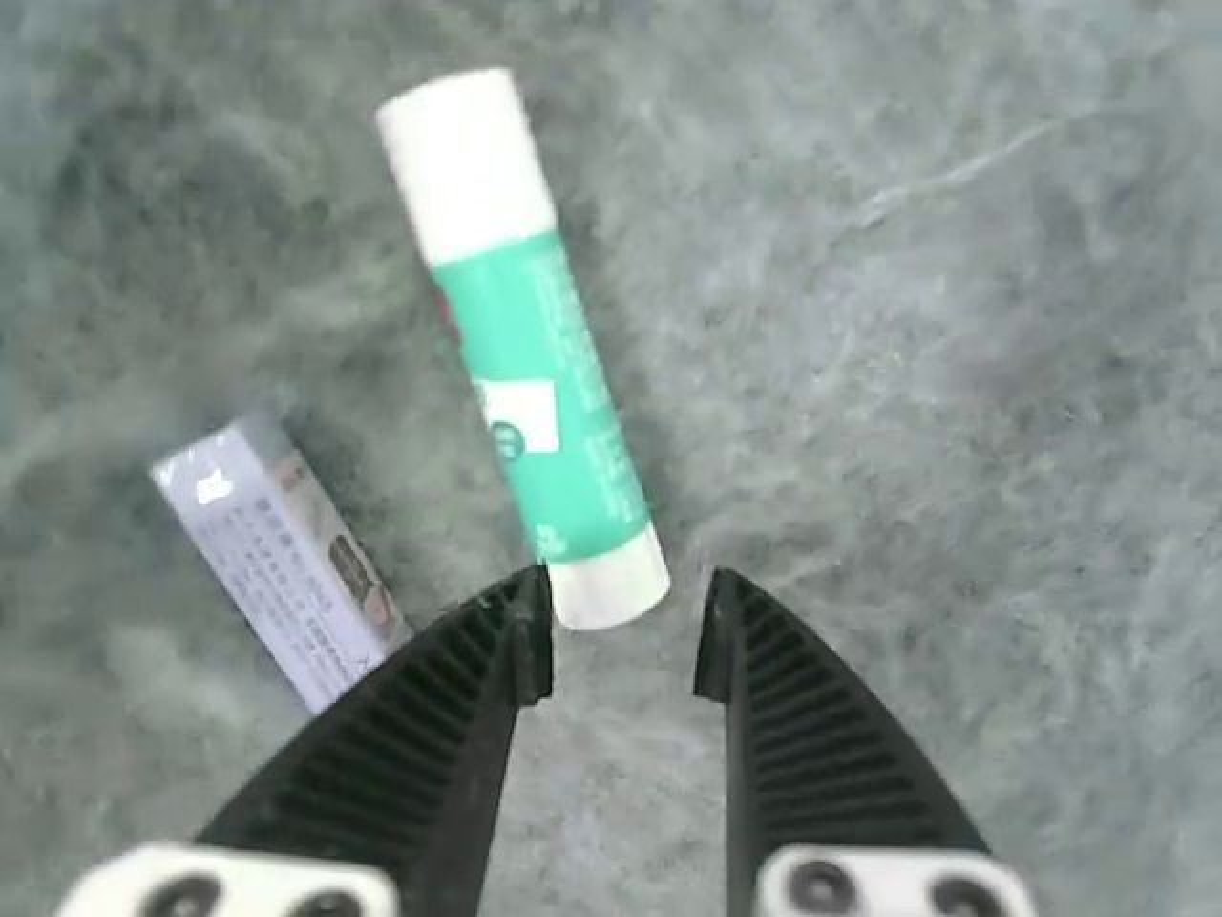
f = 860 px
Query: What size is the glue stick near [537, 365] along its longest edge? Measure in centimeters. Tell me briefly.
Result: close to 8.5 cm
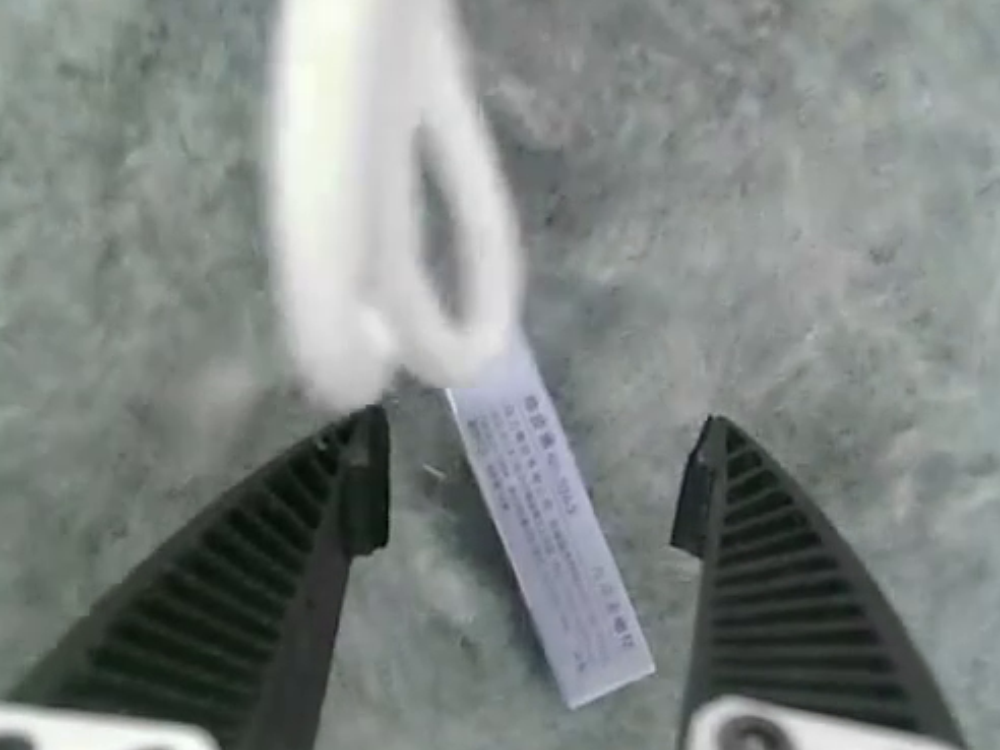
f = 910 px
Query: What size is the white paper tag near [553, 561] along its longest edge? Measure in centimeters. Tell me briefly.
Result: close to 5.8 cm
